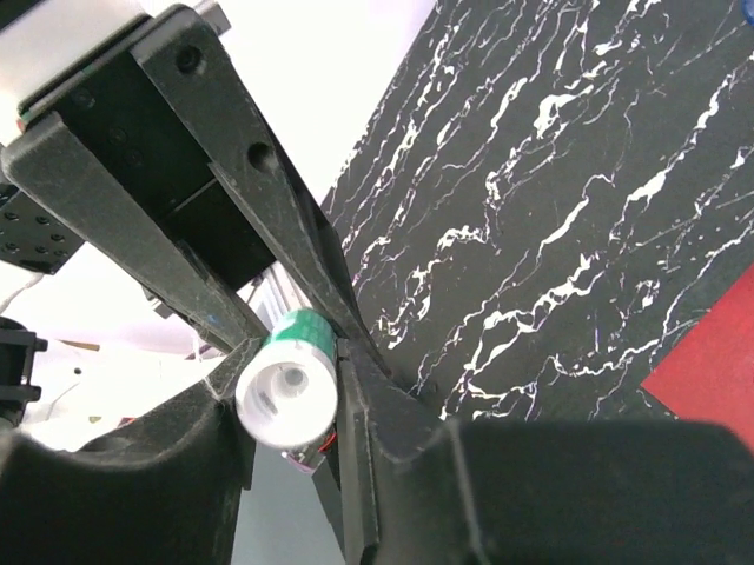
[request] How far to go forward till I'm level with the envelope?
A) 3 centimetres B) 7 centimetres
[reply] B
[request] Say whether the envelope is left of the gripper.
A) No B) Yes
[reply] A
